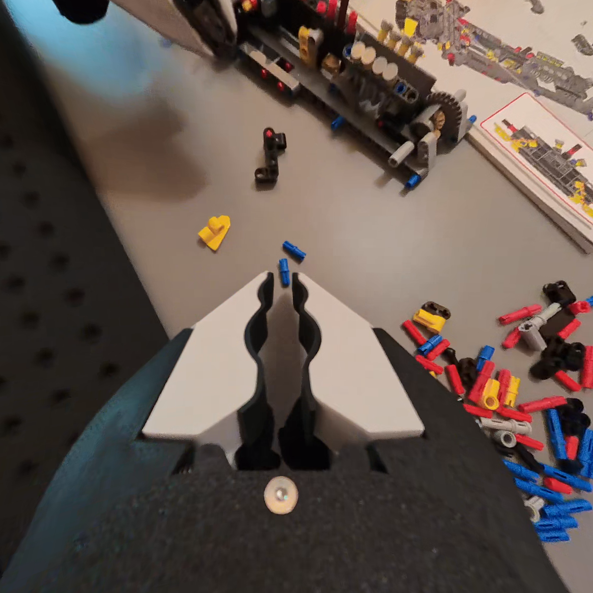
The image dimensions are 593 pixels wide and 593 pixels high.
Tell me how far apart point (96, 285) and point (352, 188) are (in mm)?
161

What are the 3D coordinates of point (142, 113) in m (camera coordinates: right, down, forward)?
(-0.108, -0.127, 0.192)

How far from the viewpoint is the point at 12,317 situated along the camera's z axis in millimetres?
133

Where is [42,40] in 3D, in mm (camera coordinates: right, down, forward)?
(-189, -190, 204)

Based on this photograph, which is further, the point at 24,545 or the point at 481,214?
the point at 481,214

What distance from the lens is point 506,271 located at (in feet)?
0.578

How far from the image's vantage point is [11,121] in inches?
6.37

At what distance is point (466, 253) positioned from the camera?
0.178 metres

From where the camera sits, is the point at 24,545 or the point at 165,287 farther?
the point at 165,287

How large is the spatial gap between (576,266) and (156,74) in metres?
0.310

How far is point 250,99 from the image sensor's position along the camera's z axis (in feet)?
0.657

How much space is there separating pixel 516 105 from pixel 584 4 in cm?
12.2

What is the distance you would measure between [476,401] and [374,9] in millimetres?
286

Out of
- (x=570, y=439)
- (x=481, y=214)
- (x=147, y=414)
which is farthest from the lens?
(x=481, y=214)

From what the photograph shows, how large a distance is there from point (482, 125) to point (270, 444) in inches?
9.77

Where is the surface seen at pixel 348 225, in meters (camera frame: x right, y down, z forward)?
(0.033, -0.045, 0.179)

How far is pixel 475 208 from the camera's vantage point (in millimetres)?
186

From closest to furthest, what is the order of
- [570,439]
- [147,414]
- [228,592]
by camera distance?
1. [228,592]
2. [147,414]
3. [570,439]

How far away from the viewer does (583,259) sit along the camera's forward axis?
18.1cm

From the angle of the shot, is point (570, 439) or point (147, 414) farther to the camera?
point (570, 439)

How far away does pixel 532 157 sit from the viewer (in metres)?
0.195

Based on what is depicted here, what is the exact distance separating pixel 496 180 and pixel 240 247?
175mm

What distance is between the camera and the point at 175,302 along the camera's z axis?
6.30 inches
